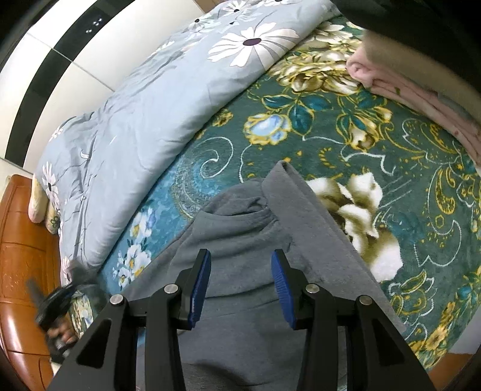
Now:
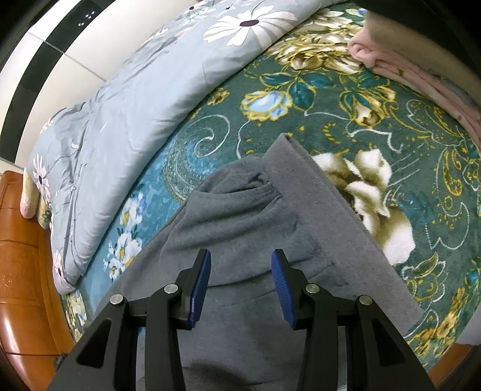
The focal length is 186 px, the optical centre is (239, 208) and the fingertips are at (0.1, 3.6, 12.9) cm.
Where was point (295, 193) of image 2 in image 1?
[290, 218]
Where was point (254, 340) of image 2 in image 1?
[252, 345]
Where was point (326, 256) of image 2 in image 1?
[315, 274]
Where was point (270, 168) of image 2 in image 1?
[268, 194]
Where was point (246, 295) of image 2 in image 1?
[245, 305]
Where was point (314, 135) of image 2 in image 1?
[310, 160]
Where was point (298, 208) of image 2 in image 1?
[291, 231]
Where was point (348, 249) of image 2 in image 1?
[335, 268]
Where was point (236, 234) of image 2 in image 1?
[236, 252]
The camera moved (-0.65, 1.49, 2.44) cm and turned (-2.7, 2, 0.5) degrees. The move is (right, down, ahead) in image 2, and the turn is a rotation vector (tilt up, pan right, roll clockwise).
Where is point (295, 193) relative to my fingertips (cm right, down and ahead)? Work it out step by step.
Same point in image 1: (290, 218)
Lens distortion: small
With the camera's turn undone = (290, 218) rotated by (2.7, -2, -0.5) degrees = (283, 209)
Disparity in y = 209 - 193 = 16 px
Pixels from centre = 209 - 208 = 1 px
Depth = (focal length * move down - pixels from centre * move ahead) / disparity = (186 * 1.49 - 1 * 2.44) / 16 = (277.14 - 2.44) / 16 = 274.7 / 16 = 17.2 cm
Right of the camera ~ 5.4 cm
Down from the camera ~ -1.4 cm
Offset = (right, down, depth) - fingertips = (5.4, -1.4, 17.2) - (0.1, 3.6, 12.9) = (5.3, -5.0, 4.3) cm
Would closing now pinch that exact spot? no
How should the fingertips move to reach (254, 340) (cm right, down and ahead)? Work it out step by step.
Same point in image 1: (252, 345)
Lens distortion: too large to triangulate
Estimated depth ~ 16.8 cm
Right of the camera ~ 1.6 cm
Down from the camera ~ 14.6 cm
Offset = (right, down, depth) - fingertips = (1.6, 14.6, 16.8) - (0.1, 3.6, 12.9) = (1.5, 11.0, 3.9) cm
Would closing now pinch that exact spot? no
